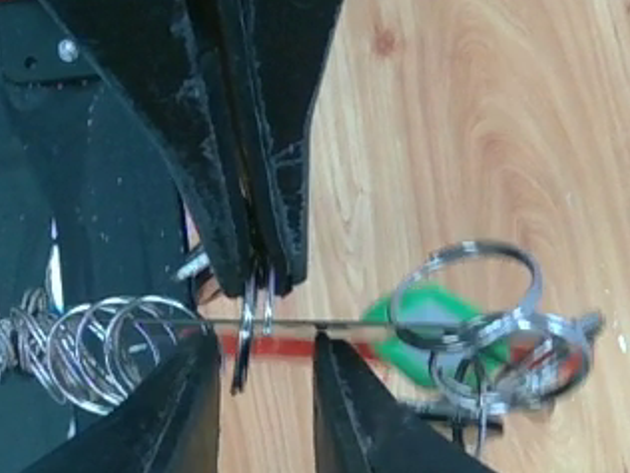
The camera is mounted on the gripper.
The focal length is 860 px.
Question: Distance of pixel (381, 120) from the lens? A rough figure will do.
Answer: 45 centimetres

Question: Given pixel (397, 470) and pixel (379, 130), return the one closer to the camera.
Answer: pixel (397, 470)

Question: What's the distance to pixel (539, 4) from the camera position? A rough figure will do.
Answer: 47 centimetres

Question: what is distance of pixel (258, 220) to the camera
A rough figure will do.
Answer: 12 centimetres

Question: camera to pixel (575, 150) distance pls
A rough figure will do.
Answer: 46 centimetres

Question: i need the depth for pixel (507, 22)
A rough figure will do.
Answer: 47 centimetres

